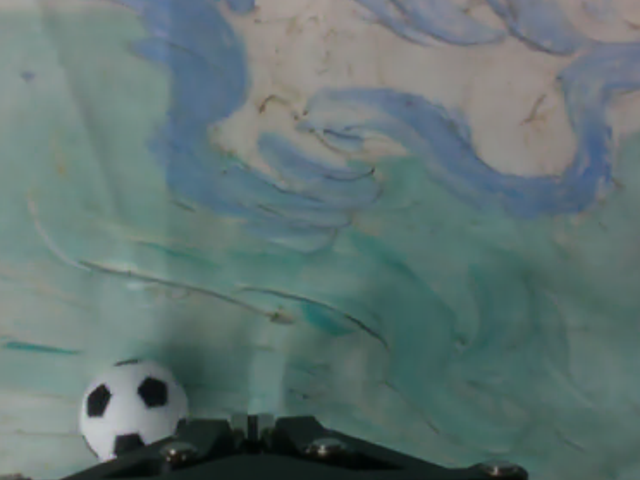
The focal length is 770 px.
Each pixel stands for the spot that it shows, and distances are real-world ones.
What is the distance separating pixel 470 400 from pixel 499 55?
4.80 inches

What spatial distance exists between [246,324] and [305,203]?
4.8 cm

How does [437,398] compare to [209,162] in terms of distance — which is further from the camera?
[437,398]

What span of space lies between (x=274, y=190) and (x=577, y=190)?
0.347 ft

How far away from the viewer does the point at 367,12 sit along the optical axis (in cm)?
26.1

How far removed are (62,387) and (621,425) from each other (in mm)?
202

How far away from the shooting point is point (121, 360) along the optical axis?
0.27 meters

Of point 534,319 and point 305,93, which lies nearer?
point 305,93

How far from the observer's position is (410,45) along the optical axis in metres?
0.27

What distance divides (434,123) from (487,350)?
83 mm

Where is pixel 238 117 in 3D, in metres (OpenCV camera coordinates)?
(-0.028, -0.042, 0.263)

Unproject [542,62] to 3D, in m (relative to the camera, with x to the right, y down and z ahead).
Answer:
(0.076, -0.061, 0.270)

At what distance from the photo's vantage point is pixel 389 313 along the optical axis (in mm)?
279

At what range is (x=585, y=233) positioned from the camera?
281 millimetres

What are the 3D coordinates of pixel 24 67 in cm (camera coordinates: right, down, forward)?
(-9.9, -5.8, 25.4)

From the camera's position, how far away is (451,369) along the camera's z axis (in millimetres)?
284

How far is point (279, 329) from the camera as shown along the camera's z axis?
0.909 ft

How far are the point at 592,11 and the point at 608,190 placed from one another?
0.06 m

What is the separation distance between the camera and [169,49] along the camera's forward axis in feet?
0.84

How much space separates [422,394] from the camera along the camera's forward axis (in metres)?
0.28
